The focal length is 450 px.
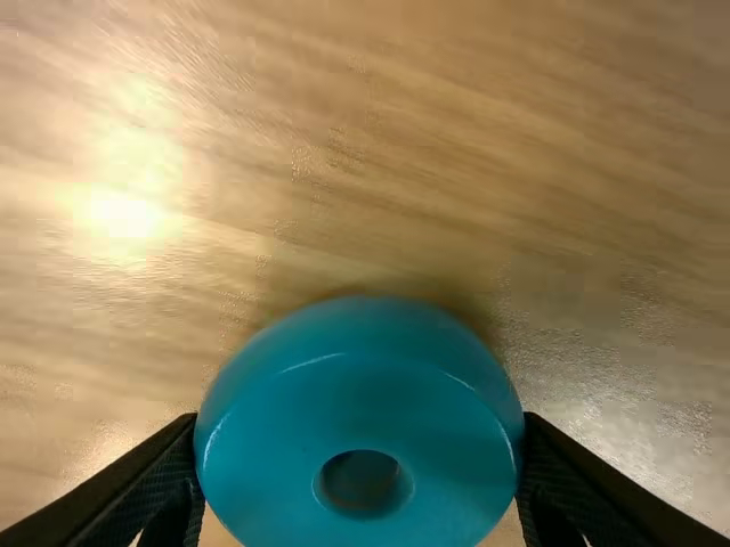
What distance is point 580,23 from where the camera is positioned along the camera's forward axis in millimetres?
71

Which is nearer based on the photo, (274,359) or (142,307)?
(274,359)

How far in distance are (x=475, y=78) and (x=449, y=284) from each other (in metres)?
0.038

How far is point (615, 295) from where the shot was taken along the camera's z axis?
0.298ft

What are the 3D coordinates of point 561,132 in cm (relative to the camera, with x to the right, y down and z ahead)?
(3.6, -2.5, 7.8)

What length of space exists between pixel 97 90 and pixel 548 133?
0.260 feet

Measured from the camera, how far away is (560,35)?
0.072 meters

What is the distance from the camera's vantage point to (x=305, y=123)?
78mm

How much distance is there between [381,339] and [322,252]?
25 mm

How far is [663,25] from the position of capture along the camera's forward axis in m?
0.071

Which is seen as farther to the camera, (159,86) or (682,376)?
(682,376)

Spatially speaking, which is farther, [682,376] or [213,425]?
[682,376]

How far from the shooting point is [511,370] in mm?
98

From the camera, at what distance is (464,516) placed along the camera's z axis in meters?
0.079

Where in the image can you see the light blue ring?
(375, 399)

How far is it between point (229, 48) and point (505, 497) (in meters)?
0.093

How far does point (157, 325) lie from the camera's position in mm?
95

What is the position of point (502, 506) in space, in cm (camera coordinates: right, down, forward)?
(2.6, 4.2, 7.9)
